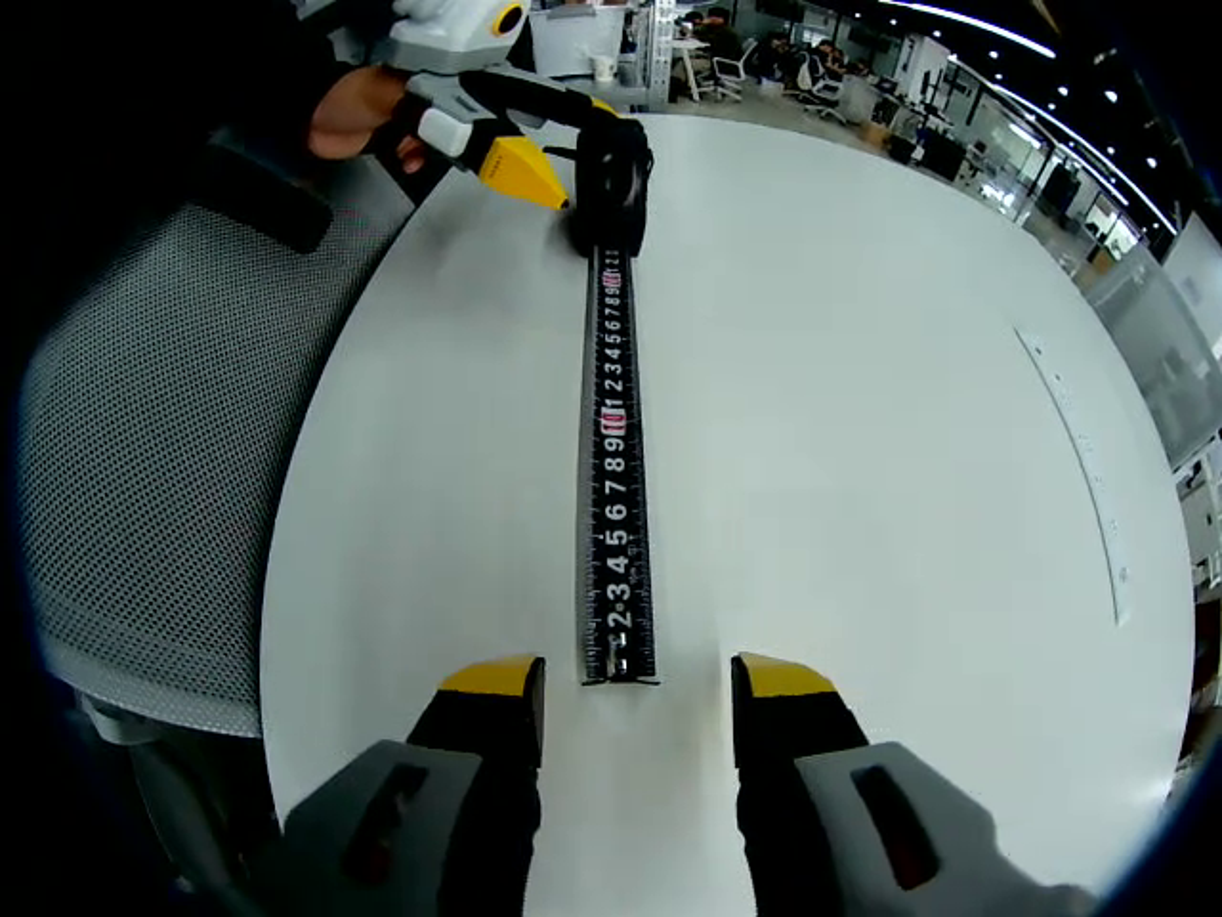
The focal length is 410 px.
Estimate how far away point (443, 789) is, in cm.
4.8
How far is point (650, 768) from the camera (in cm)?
12.0
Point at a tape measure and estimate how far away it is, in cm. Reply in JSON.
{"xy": [617, 602], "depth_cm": 13.6}
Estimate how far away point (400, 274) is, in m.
0.24
